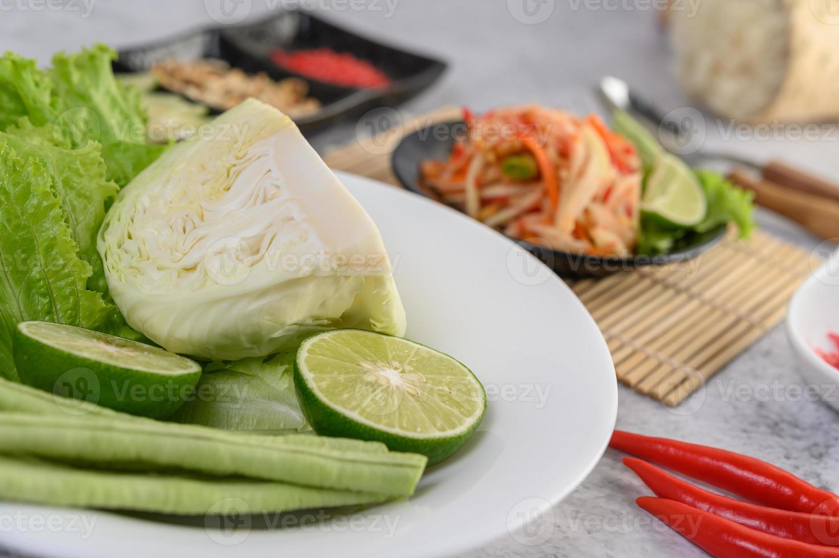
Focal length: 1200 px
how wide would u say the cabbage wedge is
I'd estimate 8.0 cm.

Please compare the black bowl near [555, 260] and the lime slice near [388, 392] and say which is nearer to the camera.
Looks like the lime slice.

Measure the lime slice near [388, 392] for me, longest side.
About 5.7 cm.

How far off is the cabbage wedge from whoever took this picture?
Roughly 37.1 cm from the viewpoint.

